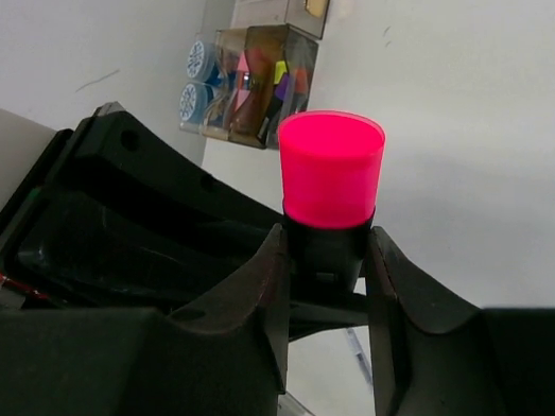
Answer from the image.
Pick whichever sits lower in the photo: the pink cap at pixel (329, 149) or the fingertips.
the fingertips
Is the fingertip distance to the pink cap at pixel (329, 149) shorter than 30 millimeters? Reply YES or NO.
NO
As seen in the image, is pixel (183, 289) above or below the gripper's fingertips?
below
